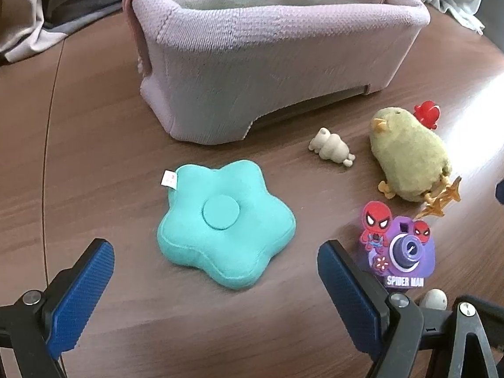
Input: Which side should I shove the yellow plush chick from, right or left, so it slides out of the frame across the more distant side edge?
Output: Right.
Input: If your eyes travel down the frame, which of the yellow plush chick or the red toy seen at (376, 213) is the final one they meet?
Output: The red toy.
